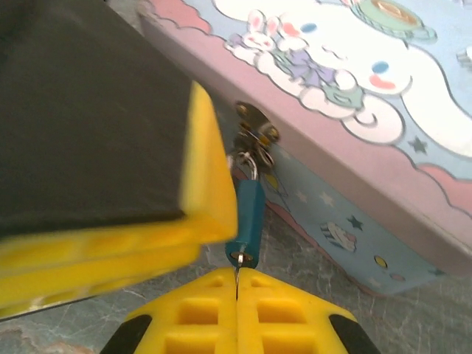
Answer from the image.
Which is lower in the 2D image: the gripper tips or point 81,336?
Point 81,336.

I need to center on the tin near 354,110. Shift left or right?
Right.

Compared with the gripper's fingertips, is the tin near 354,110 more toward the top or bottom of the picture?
Top.

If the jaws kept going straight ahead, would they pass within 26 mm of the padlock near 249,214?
Yes.

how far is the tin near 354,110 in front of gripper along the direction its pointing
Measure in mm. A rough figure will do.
28 mm.

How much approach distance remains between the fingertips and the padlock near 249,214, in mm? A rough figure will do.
19 mm.

